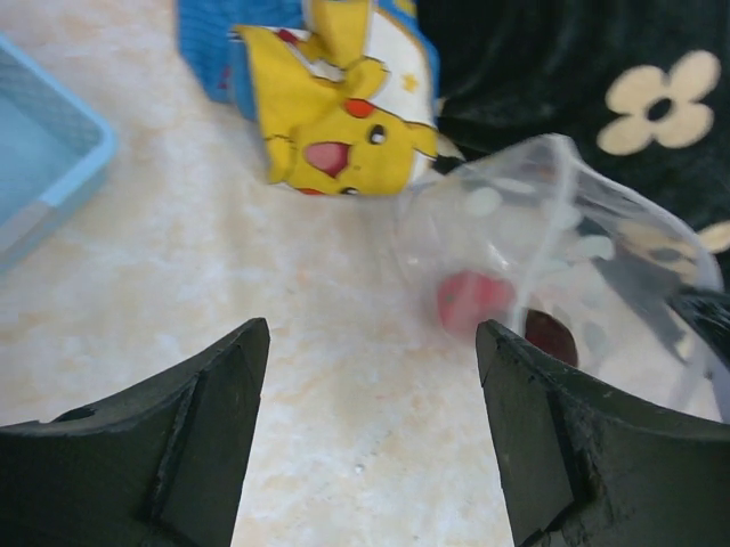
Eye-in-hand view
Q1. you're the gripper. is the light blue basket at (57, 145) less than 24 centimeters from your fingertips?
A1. Nope

